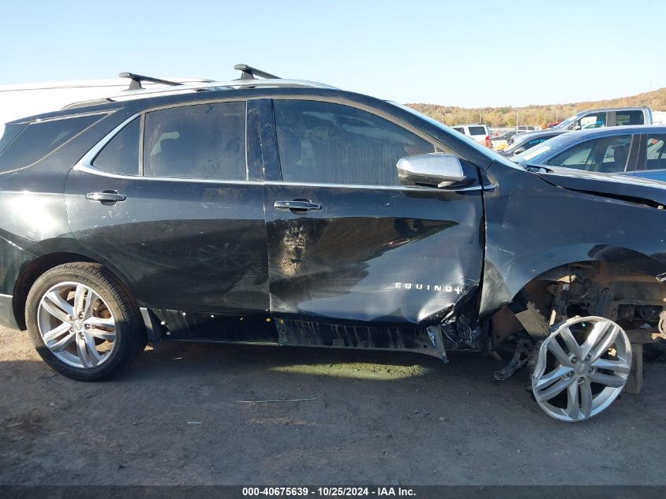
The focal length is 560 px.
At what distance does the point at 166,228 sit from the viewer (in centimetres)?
364

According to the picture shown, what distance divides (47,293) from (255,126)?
1850 mm

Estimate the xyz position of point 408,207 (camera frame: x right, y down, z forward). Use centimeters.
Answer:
(45, -25, 337)

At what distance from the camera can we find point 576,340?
3.41 meters

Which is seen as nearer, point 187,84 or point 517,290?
point 517,290

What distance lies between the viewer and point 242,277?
3611 mm

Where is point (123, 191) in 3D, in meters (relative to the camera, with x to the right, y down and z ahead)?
(-1.39, -0.39, 3.72)

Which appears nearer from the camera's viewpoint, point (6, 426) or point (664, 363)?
point (6, 426)

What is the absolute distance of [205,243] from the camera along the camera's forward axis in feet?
11.8

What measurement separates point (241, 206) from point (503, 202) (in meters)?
1.59

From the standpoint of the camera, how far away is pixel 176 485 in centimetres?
280

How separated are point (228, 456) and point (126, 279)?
144cm

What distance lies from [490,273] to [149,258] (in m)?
2.18

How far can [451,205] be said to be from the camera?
10.9 ft

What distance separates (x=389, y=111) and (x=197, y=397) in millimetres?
2252

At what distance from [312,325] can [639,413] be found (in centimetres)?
211

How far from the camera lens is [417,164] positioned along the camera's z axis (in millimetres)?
3264

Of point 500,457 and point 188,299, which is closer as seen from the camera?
point 500,457

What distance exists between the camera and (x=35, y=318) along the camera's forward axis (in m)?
3.92

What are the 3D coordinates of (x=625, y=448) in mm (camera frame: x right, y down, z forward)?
(1622, 1108, 3114)

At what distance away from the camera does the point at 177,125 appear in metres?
3.78
